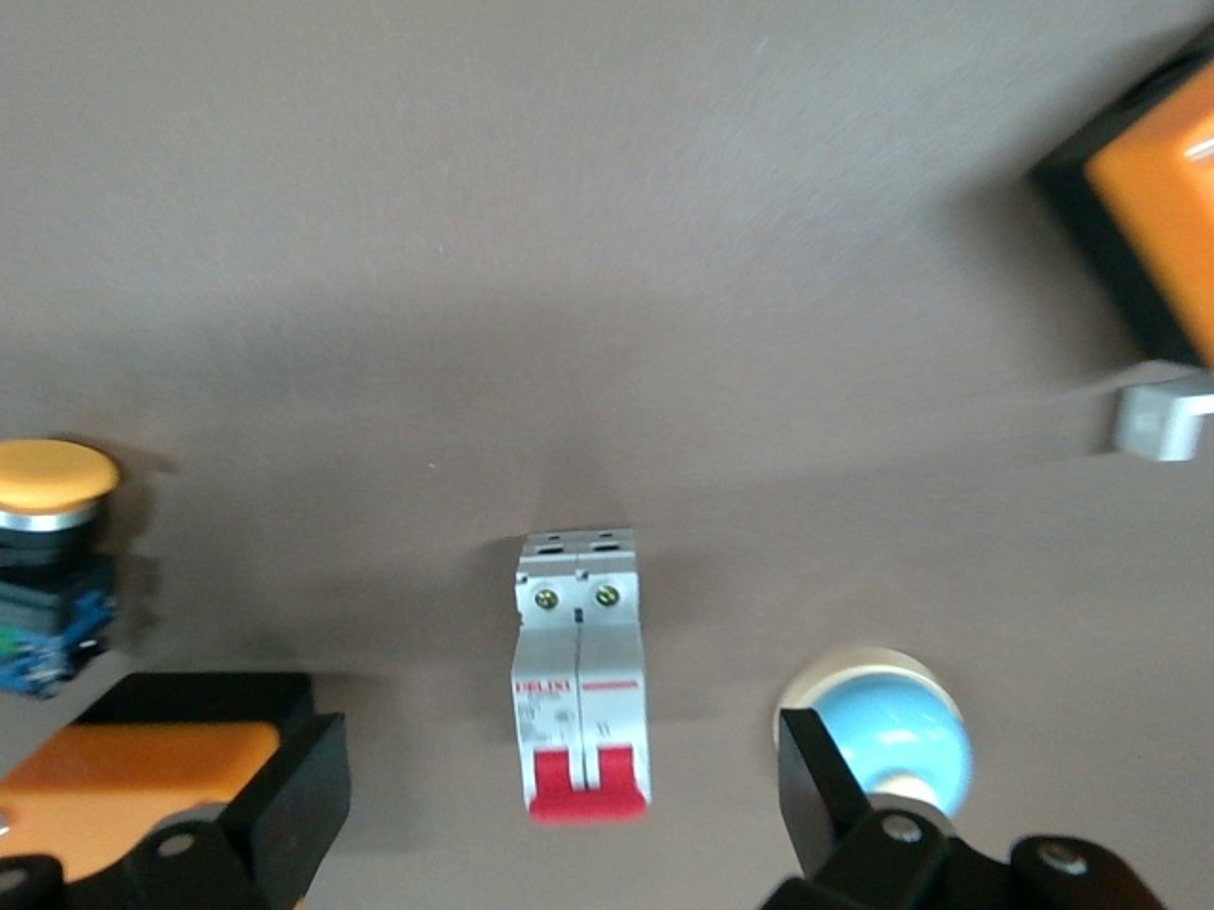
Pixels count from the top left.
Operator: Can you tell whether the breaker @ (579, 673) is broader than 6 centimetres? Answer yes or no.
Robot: No.
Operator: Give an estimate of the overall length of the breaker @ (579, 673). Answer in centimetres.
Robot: 8.8
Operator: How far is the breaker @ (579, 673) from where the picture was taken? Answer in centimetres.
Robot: 19.5
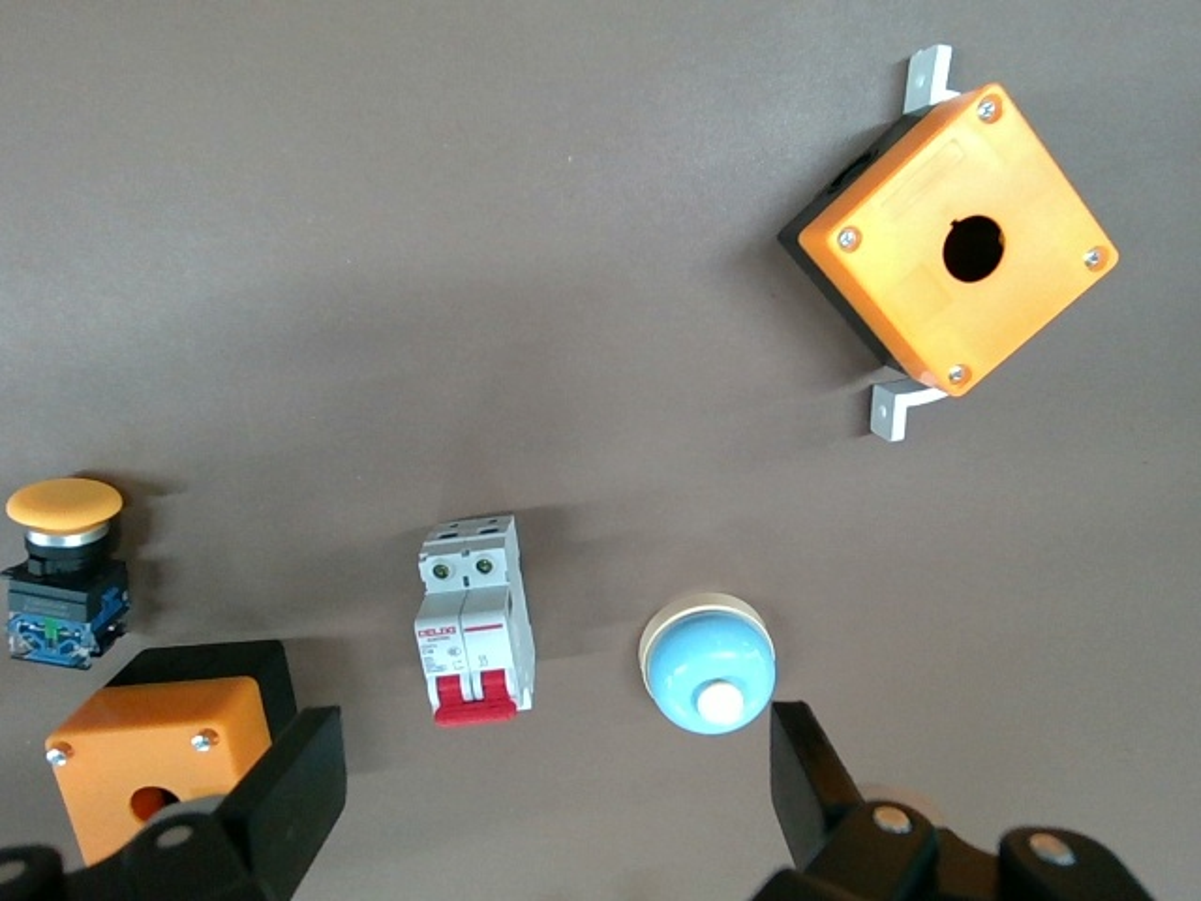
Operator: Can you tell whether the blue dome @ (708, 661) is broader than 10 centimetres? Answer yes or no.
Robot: No.
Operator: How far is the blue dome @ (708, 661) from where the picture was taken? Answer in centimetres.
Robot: 31.9
